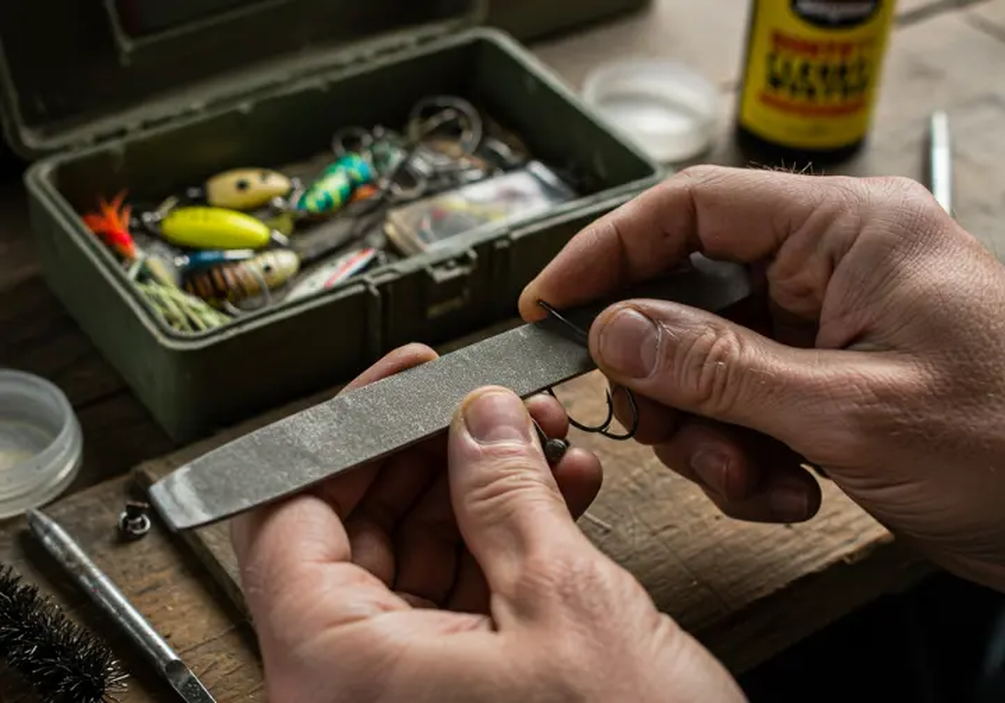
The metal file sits 62 cm from the camera.
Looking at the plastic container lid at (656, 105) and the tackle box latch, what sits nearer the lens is the tackle box latch.
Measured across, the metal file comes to 2 cm.
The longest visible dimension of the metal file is 18 cm.
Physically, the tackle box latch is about 3 cm in length.
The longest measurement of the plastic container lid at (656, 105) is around 6 cm.
